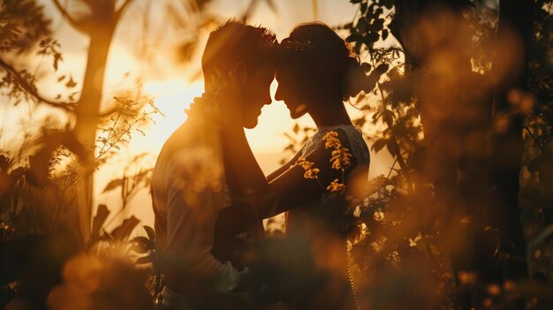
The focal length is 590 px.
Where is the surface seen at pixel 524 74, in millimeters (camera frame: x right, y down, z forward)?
(1152, -374, 2754)

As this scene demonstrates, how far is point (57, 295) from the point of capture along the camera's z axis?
1.22 m

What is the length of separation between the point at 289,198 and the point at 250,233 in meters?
1.17

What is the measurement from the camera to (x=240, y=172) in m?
2.39

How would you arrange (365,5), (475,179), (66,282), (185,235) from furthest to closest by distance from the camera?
(365,5) > (475,179) > (185,235) > (66,282)

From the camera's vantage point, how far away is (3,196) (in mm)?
1670

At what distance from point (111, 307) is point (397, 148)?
8.52ft

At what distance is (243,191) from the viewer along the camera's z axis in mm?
2344

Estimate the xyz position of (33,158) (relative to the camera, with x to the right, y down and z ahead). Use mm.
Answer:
(-573, 8, 1395)

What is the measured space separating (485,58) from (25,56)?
3174mm

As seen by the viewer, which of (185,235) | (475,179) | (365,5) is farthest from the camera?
(365,5)

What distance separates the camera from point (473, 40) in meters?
4.02

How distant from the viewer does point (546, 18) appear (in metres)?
3.59

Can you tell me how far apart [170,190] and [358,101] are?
6.44 feet

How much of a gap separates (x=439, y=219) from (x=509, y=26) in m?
1.01

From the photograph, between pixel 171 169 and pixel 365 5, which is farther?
pixel 365 5

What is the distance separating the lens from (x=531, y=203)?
11.0 feet

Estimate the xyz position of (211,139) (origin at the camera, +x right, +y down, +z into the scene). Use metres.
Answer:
(-0.26, -0.06, 2.36)

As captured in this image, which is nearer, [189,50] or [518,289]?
[518,289]

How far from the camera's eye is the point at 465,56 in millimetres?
3273

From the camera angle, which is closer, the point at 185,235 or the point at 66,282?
the point at 66,282

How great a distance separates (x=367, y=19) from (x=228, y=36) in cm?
139

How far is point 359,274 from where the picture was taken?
357 cm
